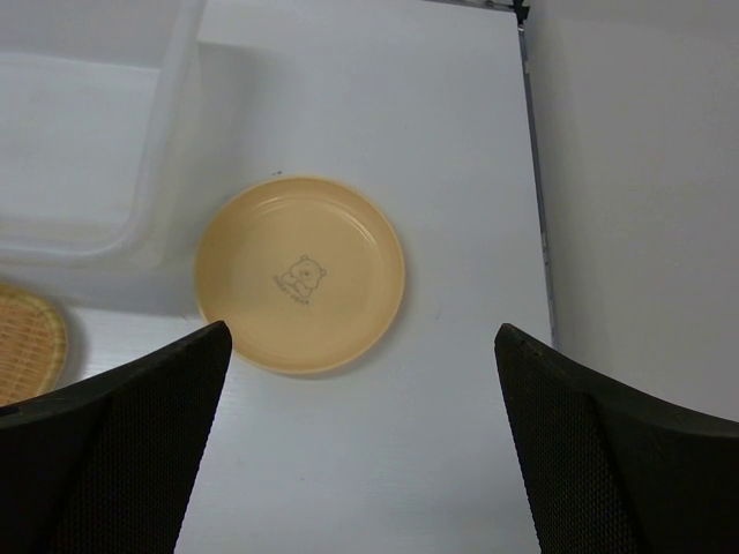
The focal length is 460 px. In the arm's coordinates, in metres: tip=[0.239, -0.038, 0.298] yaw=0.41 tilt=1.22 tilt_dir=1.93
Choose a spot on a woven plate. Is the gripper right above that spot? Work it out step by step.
Woven plate: at (31, 328)
Where the gripper would land: (338, 399)
Offset right in the image ≈ -0.274 m
Offset up in the image ≈ 0.055 m
Image right, in the arm's axes = (cos(yaw), sin(yaw)) = (cos(0.41), sin(0.41)) = (0.917, 0.399)
Image up, in the arm's axes = (-sin(yaw), cos(yaw)) = (-0.399, 0.917)
Move = offset right × image right + offset up × image up = -0.274 × (0.917, 0.399) + 0.055 × (-0.399, 0.917) = (-0.273, -0.059) m
Goal = tip + move = (0.239, -0.038) + (-0.273, -0.059) = (-0.034, -0.097) m
Length of the move = √((-0.273)² + (-0.059)²) = 0.279 m
Lined up (within 0.02 m)? 0.279 ≥ 0.02, so no
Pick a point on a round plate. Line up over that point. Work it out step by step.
Round plate: at (301, 266)
Where the gripper would land: (338, 399)
Offset right in the image ≈ -0.040 m
Offset up in the image ≈ 0.128 m
Image right, in the arm's axes = (cos(yaw), sin(yaw)) = (cos(0.41), sin(0.41)) = (0.917, 0.399)
Image up, in the arm's axes = (-sin(yaw), cos(yaw)) = (-0.399, 0.917)
Move = offset right × image right + offset up × image up = -0.040 × (0.917, 0.399) + 0.128 × (-0.399, 0.917) = (-0.088, 0.101) m
Goal = tip + move = (0.239, -0.038) + (-0.088, 0.101) = (0.151, 0.063) m
Length of the move = √((-0.088)² + 0.101²) = 0.134 m
Lined up to begin with (within 0.02 m)? 0.134 ≥ 0.02, so no
